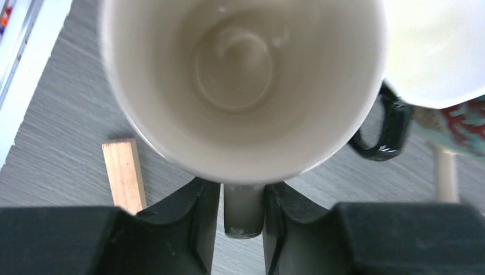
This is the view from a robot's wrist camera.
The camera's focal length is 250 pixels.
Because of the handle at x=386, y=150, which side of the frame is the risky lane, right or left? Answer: Right.
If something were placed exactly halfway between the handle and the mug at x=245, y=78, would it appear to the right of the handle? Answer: No.
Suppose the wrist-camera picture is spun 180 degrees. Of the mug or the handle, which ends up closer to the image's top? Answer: The handle.
